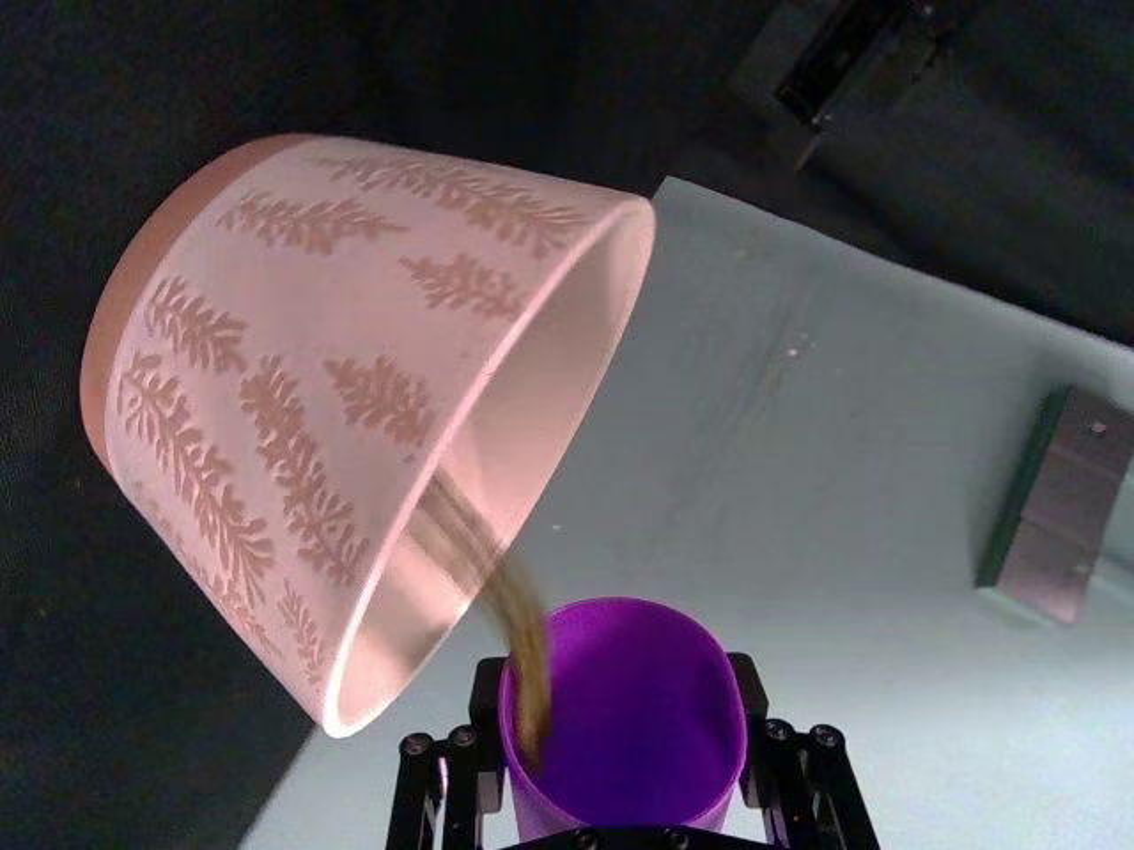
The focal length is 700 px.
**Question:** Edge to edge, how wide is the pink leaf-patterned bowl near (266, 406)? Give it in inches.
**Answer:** The pink leaf-patterned bowl near (266, 406) has a width of 3.6 in.

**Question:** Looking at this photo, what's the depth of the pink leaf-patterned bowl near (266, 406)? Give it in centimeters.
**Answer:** The pink leaf-patterned bowl near (266, 406) lies at roughly 10.7 cm from the camera.

